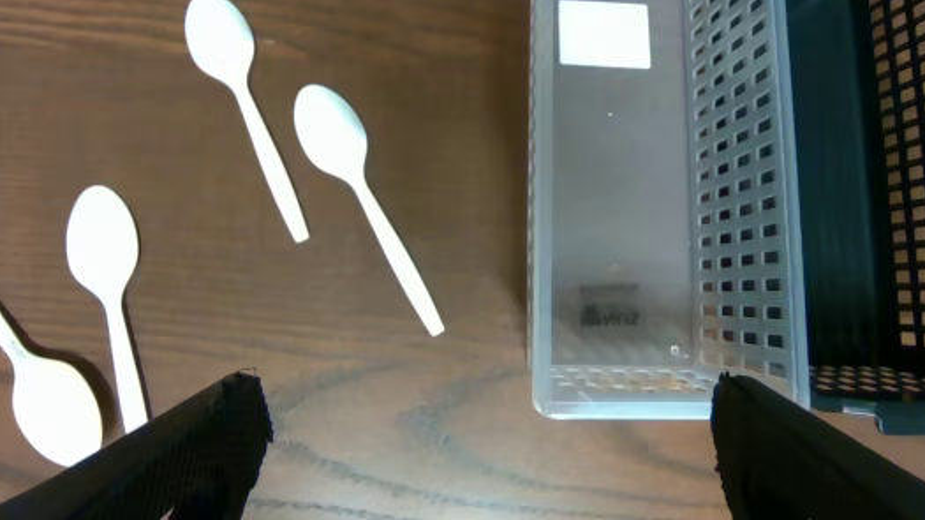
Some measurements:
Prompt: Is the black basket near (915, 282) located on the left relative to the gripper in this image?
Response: no

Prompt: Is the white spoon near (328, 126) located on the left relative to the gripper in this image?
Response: yes

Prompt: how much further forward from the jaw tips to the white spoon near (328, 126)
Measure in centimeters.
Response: 25.9 cm

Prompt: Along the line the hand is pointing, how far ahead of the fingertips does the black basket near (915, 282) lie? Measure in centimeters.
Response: 21.0 cm

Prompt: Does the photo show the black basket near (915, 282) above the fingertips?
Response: yes

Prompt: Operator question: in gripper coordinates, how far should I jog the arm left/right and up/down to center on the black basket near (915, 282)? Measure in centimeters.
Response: right: 25.5 cm, down: 11.8 cm

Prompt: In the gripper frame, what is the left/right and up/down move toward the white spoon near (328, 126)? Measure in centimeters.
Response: left: 9.4 cm, down: 3.8 cm

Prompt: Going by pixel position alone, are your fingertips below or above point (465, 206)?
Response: below

